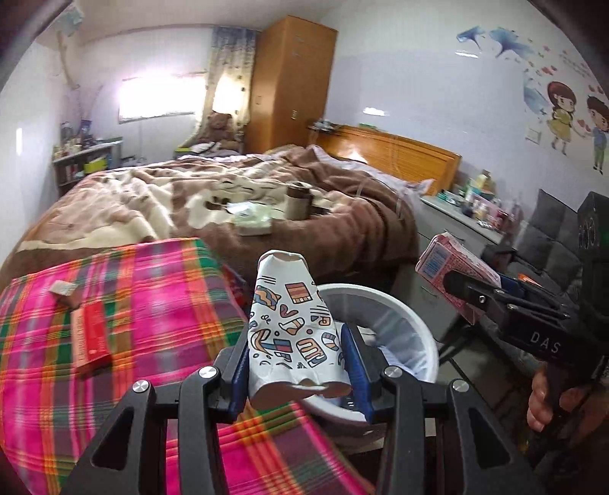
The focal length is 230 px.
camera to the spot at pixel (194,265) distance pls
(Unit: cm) Depth: 38.5 cm.
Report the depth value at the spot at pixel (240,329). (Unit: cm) Approximately 29.3 cm.
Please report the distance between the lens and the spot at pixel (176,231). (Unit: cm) 58.8 cm.
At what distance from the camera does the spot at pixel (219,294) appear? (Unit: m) Approximately 0.340 m.
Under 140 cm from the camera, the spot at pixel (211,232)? yes
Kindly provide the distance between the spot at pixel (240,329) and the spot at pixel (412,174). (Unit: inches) They're about 54.3 in apart.
